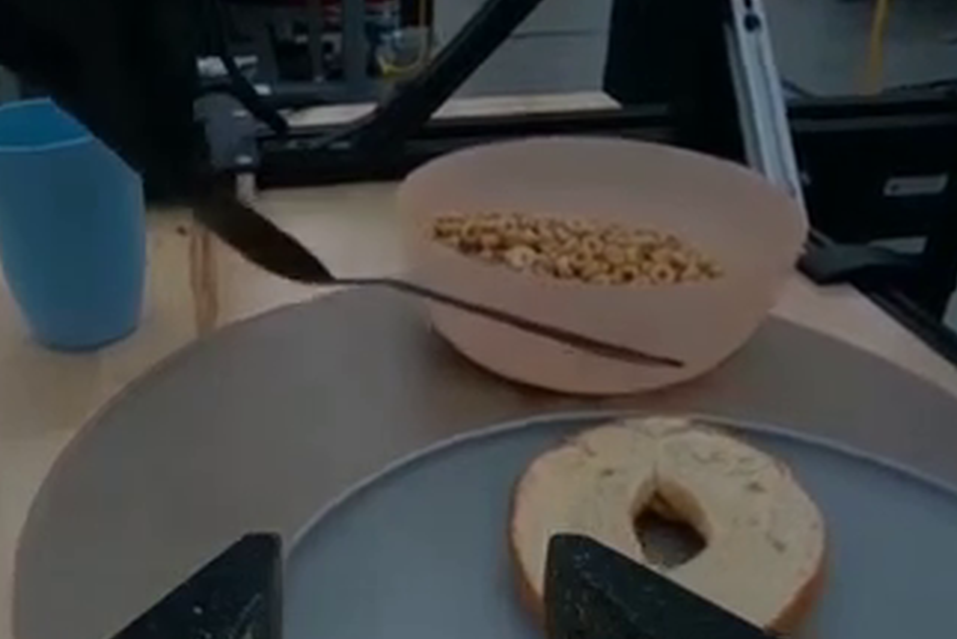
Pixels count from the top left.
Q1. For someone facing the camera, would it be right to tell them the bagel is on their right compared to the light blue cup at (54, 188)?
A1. no

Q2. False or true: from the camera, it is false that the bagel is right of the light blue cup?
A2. false

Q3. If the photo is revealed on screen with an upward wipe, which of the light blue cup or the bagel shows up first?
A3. the bagel

